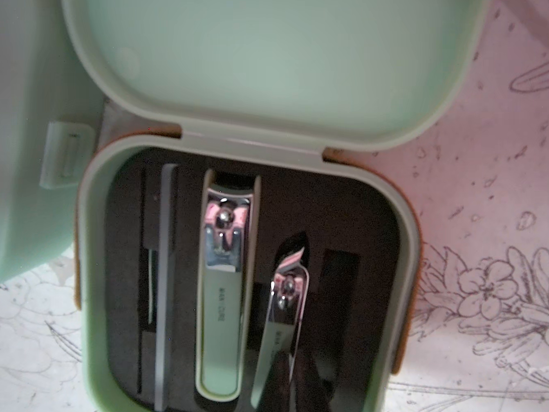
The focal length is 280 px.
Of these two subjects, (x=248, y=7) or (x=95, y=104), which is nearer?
(x=248, y=7)

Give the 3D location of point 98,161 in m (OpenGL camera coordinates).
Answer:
(-0.055, 0.013, -0.091)

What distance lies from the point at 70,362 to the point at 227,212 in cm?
10.9

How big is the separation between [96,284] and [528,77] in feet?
0.518

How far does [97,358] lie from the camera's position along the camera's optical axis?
0.107 m

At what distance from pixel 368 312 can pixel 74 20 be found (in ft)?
0.394

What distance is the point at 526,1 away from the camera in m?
0.079

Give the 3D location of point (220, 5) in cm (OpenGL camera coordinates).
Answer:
(-1.5, 5.2, -7.8)

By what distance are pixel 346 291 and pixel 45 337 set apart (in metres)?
0.135

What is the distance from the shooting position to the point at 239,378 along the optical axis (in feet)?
0.335

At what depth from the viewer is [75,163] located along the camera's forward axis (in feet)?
0.326

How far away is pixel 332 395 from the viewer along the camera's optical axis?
0.096 m

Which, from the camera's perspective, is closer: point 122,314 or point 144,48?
point 144,48

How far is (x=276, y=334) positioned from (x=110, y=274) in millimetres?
62

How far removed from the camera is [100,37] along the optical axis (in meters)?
0.085

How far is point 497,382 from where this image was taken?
102 mm

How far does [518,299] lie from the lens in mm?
95

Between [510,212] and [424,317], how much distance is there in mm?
46

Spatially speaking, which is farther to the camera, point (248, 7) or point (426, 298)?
point (426, 298)

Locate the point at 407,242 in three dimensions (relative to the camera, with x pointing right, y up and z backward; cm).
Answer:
(4.1, -1.0, -8.2)

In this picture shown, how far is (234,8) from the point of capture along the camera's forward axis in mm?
78
